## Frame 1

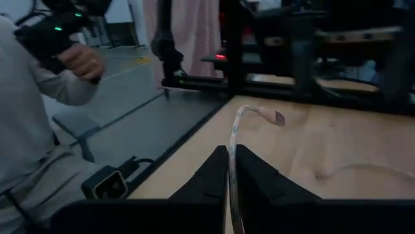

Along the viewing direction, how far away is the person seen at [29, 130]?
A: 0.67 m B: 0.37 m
A
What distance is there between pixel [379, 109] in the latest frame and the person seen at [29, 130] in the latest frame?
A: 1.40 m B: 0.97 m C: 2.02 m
B
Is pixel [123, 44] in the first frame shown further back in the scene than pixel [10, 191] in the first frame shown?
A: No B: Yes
B
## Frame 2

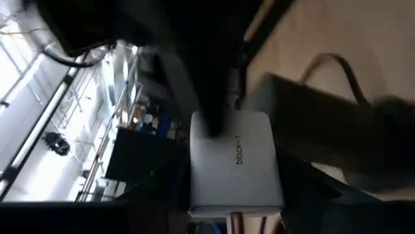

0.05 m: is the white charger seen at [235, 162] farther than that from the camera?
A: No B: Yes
B
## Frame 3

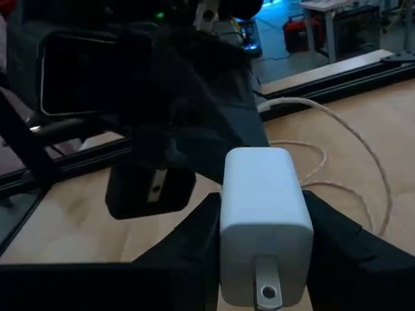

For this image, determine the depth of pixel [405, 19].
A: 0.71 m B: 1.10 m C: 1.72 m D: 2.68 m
D
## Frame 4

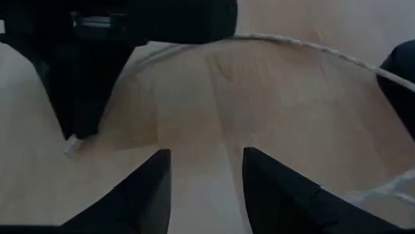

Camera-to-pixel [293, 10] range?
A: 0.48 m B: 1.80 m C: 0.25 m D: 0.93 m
C
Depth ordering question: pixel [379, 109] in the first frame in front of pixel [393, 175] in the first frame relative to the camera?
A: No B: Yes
A
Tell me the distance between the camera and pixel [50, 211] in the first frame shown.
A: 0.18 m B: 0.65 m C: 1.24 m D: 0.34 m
B
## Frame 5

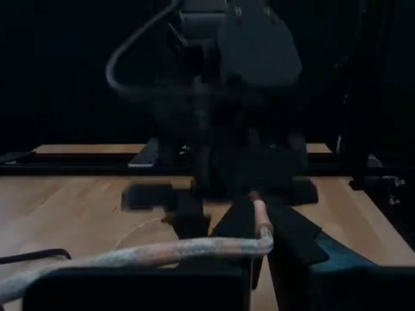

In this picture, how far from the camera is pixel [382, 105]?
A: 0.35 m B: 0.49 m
B
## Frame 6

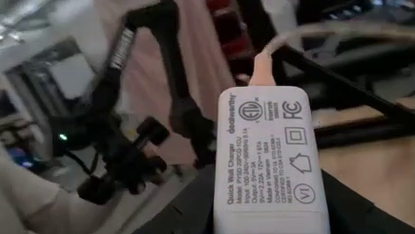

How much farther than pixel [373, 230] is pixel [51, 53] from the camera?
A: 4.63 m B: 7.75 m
A
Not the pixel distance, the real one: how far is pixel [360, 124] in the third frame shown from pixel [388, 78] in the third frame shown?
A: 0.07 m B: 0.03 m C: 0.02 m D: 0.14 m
D
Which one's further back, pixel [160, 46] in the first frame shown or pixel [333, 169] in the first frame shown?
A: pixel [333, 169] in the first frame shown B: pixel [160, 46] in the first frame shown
B
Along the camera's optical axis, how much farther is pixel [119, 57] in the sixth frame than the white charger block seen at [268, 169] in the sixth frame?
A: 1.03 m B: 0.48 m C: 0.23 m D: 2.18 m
B
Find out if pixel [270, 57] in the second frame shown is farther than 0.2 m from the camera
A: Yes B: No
A
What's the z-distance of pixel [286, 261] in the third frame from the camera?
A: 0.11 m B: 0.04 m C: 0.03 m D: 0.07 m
D
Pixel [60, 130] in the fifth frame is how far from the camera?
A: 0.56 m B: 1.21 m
B
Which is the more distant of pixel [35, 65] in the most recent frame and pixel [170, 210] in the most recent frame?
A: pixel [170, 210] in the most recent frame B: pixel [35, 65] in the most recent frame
B
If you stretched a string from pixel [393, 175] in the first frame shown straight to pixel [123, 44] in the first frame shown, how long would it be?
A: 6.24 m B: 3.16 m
A
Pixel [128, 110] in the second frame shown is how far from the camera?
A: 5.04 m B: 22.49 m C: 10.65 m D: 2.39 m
A
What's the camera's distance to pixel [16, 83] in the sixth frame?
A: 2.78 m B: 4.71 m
B
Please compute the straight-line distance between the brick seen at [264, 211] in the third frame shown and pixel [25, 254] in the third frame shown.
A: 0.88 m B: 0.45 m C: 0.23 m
B
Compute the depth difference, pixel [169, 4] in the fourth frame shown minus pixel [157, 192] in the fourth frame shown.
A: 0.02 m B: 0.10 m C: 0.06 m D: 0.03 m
C
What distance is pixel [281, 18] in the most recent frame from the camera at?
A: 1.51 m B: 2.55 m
B
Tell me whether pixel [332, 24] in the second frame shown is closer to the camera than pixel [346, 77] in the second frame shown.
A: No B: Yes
A
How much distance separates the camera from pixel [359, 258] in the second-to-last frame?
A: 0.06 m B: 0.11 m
A
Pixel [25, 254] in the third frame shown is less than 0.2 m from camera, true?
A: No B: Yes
A
